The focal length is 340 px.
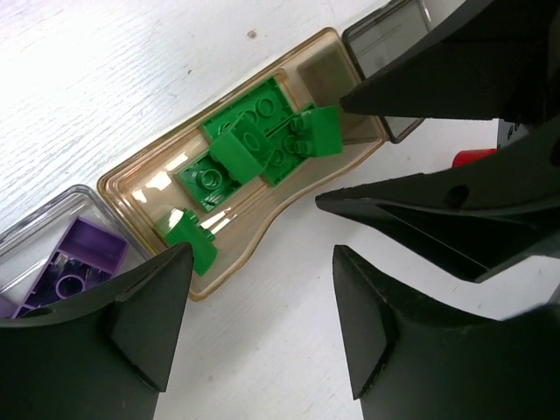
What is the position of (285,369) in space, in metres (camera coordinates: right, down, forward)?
(0.010, 0.131, 0.287)

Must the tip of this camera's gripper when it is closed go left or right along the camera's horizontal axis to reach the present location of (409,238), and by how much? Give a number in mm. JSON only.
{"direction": "right", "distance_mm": 68}

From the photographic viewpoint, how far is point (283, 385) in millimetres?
288

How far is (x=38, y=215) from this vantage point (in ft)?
0.66

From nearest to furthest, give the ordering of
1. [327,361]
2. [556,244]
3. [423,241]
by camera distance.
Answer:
[556,244] < [423,241] < [327,361]

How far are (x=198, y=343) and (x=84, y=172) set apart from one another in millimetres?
141

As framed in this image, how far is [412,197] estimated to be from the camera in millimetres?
124

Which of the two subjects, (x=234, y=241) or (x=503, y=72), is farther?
(x=234, y=241)

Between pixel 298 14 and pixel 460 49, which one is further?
pixel 298 14

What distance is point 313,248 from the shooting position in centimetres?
28.8

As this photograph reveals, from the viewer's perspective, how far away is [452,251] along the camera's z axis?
14.9 centimetres

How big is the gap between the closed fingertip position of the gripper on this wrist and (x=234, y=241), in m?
0.11

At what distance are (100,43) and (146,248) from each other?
133mm

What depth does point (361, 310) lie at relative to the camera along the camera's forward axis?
0.10 meters

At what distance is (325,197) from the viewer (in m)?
0.17

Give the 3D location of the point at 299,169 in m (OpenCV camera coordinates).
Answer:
(0.021, -0.035, 0.276)

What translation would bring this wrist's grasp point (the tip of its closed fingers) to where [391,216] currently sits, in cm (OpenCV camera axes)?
(5.6, -1.5, -0.4)

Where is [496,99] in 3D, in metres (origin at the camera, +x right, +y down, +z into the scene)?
(0.103, -0.053, 0.157)

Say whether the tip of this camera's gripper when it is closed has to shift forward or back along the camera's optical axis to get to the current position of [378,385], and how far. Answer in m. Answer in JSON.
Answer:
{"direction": "back", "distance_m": 0.066}

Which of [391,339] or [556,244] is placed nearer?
[391,339]

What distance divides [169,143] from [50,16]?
9.5cm

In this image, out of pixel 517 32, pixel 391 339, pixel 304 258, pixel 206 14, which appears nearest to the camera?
pixel 391 339

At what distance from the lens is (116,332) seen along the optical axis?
8.1cm

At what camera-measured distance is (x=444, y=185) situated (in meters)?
0.11

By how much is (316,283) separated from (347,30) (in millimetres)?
192

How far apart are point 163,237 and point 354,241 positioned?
179 mm

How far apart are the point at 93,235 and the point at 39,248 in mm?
44
